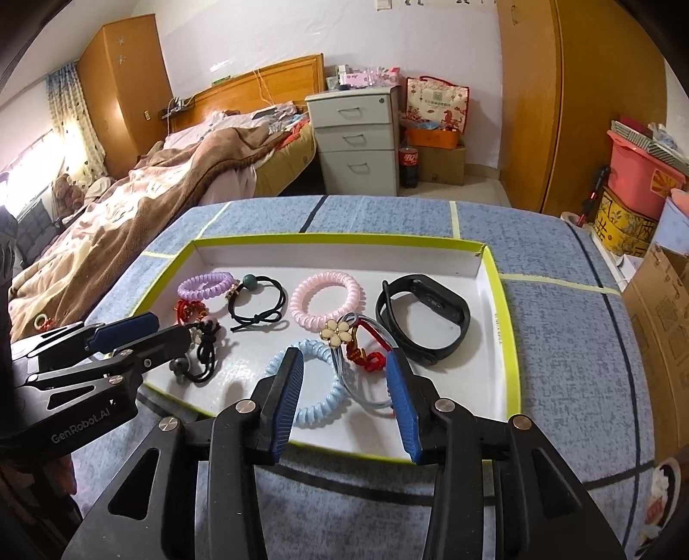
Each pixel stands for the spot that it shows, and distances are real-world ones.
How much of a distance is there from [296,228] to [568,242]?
0.303 m

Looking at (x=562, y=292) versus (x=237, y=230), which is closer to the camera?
(x=562, y=292)

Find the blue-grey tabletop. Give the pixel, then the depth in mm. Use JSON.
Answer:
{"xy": [560, 344], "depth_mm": 139}

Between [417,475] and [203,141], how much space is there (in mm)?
1166

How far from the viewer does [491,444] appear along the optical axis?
62 mm

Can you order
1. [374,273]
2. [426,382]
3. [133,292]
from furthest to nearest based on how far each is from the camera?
[133,292]
[374,273]
[426,382]

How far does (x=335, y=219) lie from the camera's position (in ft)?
0.909

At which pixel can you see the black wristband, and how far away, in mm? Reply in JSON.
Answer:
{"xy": [424, 318], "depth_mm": 176}

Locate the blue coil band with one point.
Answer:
(321, 383)

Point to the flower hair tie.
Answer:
[339,331]

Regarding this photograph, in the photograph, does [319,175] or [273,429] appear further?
[319,175]

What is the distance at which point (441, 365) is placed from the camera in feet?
0.494

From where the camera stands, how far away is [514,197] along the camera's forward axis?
1.042m

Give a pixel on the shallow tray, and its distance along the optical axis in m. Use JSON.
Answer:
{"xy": [495, 275], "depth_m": 0.156}

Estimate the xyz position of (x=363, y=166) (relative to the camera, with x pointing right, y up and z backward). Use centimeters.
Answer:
(10.4, 60.4, -120.8)

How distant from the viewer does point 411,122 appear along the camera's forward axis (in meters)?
1.184

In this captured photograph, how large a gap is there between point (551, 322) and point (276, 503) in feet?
0.715

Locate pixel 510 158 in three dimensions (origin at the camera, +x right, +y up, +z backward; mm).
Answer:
(873, 680, -1052)

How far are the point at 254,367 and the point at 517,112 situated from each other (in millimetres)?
1393

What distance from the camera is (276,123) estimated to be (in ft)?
3.877

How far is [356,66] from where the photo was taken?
3.795 feet

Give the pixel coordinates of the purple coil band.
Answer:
[202,282]

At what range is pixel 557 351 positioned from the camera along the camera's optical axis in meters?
0.137
